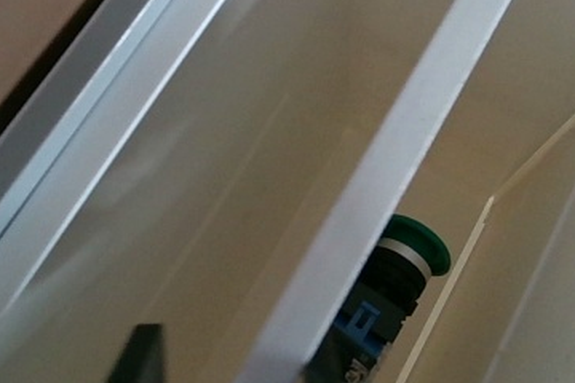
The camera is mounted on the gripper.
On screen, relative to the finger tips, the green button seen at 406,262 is higher.
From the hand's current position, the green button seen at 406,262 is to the right.
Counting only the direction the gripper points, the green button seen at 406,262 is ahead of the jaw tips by 9 cm.
